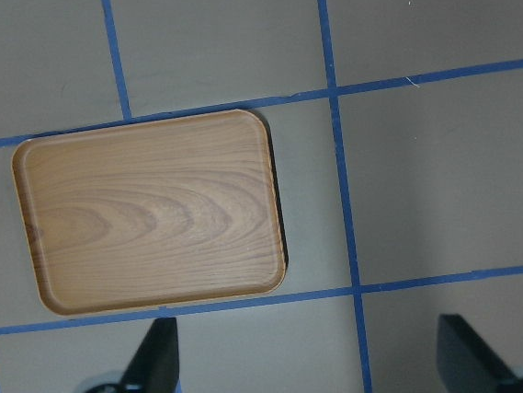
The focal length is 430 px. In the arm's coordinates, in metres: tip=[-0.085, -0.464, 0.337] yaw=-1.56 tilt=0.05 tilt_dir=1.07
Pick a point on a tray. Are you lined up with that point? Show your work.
Tray: at (145, 213)
Spot straight below the gripper: (296, 195)
Offset right in the picture ≈ -0.184 m
Offset up in the picture ≈ -0.021 m
Picture right, in the arm's axes = (cos(yaw), sin(yaw)) = (cos(-1.56), sin(-1.56)) = (0.011, -1.000)
Picture up, in the arm's axes = (-sin(yaw), cos(yaw)) = (1.000, 0.011)
Move = offset right · picture right + offset up · picture up = -0.184 · (0.011, -1.000) + (-0.021) · (1.000, 0.011) = (-0.023, 0.184) m
Goal = tip + move = (-0.085, -0.464) + (-0.023, 0.184) = (-0.108, -0.280) m
Length of the move = √((-0.023)² + 0.184²) = 0.185 m
Lined up (within 0.02 m)? 0.185 ≥ 0.02, so no
